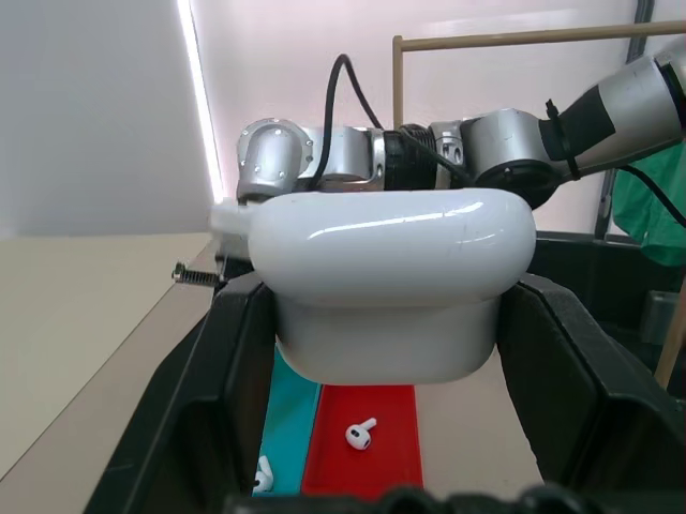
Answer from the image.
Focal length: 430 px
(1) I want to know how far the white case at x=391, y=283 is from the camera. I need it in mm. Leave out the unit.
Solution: 77
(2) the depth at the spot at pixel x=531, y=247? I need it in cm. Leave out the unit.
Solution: 7.9
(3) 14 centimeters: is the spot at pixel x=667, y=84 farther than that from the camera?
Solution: Yes
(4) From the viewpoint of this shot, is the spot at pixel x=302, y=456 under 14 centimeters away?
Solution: No
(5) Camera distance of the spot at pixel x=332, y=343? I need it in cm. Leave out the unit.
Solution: 9.3
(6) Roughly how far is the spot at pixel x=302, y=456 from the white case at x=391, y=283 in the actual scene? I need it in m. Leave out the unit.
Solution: 0.242
